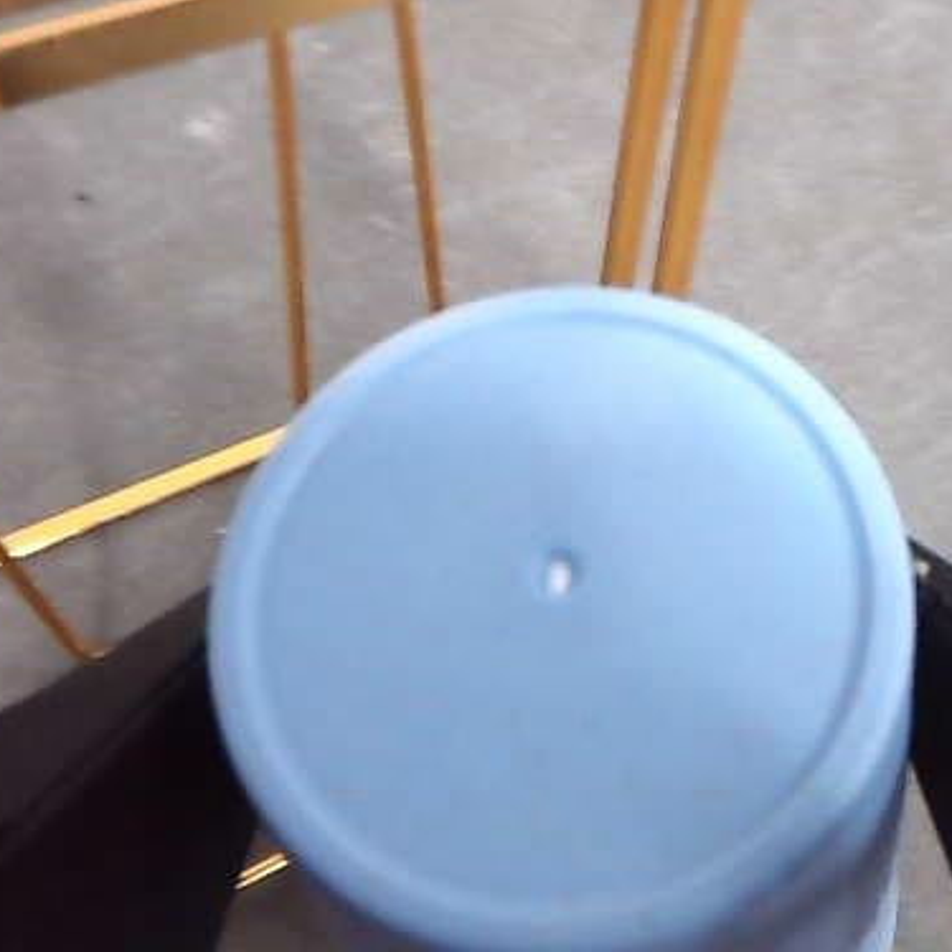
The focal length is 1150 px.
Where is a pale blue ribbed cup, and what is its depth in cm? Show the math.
Position in the image: (562, 602)
Edges: (211, 619), (912, 619)
Apparent size = 912 - 211 = 701 px
True size ≈ 5.5 cm
Depth = focal length * true size / apparent size = 1150 * 5.5 / 701 = 9.0 cm
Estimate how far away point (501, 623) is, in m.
0.089
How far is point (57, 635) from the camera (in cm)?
23.7
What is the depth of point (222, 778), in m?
0.107
